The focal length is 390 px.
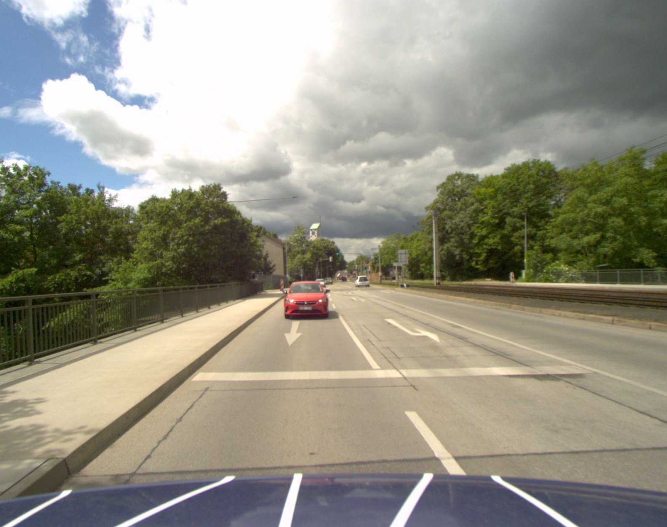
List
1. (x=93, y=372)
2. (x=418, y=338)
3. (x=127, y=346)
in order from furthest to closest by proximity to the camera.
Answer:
(x=418, y=338) > (x=127, y=346) > (x=93, y=372)

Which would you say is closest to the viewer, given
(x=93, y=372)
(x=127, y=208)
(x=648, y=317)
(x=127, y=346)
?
(x=93, y=372)

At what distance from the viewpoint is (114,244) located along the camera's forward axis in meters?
31.8

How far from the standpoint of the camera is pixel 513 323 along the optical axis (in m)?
13.4

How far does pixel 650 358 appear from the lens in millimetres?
7764

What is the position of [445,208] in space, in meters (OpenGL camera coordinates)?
(18.15, 8.86, -66.37)

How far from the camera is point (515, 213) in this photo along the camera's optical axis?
57146 mm

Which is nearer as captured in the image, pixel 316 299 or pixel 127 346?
pixel 127 346

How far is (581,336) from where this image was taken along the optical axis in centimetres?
1043

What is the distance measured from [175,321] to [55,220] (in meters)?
27.6

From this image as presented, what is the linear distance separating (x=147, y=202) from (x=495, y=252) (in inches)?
1992

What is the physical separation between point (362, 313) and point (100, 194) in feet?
103

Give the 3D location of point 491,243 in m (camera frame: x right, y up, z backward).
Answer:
(21.66, 2.70, -55.91)

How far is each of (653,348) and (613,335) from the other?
71.7 inches

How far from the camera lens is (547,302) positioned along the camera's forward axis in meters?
18.7

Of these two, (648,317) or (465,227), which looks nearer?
(648,317)

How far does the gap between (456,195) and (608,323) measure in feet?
183

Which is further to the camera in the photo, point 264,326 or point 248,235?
point 248,235

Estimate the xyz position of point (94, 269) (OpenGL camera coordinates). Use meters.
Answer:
(-21.31, -0.54, -32.43)

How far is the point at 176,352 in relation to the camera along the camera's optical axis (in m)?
8.00

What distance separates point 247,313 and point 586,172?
39811 mm

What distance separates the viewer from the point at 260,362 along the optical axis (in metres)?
7.78

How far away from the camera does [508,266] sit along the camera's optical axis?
2322 inches
